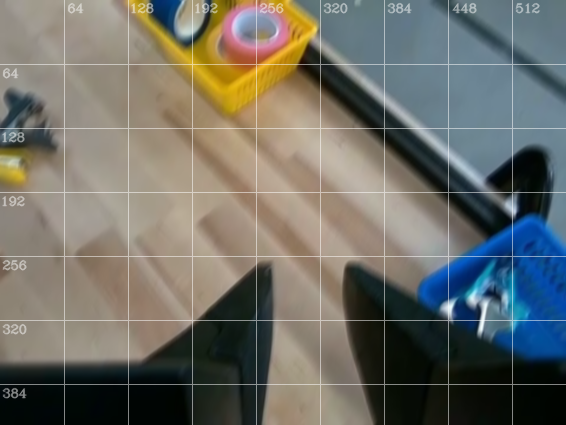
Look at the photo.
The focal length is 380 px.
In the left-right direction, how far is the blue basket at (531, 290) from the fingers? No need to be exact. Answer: right 19cm
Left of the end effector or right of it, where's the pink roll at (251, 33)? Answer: left
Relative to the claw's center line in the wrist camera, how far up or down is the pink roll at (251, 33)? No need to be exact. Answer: up 9cm
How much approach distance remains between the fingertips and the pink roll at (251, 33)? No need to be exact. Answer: 28cm
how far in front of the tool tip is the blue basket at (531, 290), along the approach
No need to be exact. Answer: 16cm
